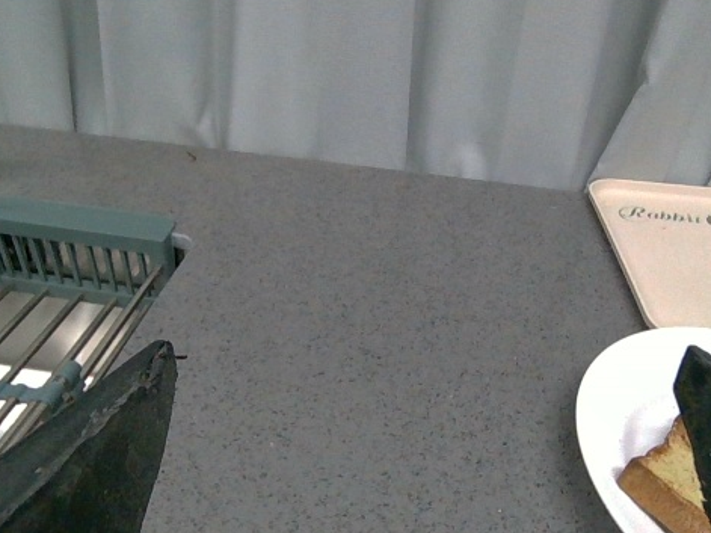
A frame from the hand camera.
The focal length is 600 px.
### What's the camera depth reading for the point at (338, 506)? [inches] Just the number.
13.2

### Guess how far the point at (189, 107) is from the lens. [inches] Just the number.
27.2

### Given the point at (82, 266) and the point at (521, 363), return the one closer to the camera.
point at (521, 363)

